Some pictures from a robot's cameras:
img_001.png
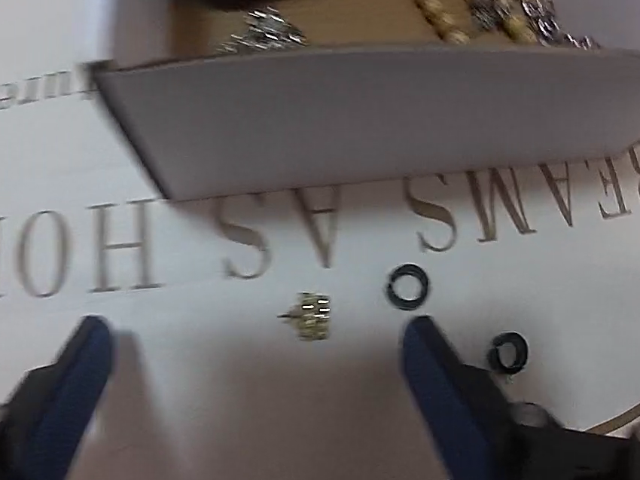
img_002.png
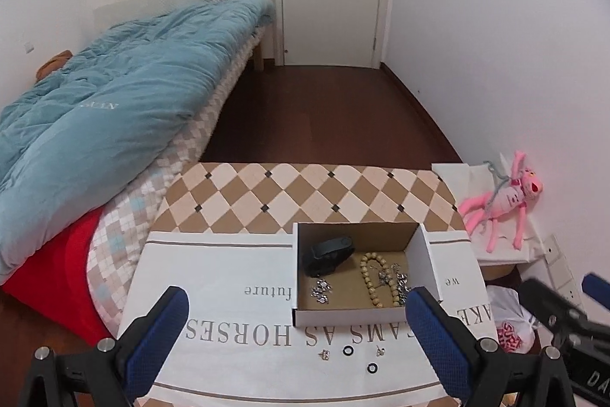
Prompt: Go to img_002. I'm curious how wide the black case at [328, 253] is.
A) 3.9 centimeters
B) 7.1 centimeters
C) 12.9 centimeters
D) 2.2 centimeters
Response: B

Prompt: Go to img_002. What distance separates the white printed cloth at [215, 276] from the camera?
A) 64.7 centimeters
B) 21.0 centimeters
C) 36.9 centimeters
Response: C

